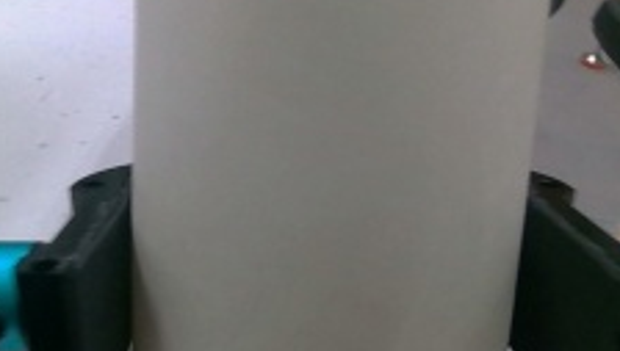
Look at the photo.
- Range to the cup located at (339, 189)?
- about 7.0 centimeters
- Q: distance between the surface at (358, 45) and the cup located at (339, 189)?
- about 1.6 centimeters
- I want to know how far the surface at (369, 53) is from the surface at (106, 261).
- about 4.4 centimeters
